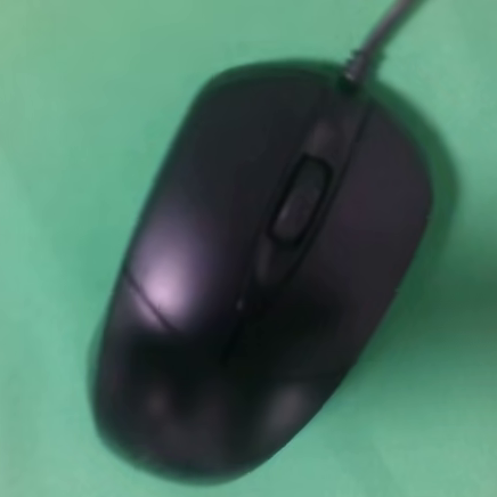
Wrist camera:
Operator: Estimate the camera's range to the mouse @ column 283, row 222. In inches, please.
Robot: 5.7 in
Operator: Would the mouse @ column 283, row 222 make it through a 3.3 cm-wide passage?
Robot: no
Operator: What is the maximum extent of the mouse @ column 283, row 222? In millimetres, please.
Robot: 108 mm
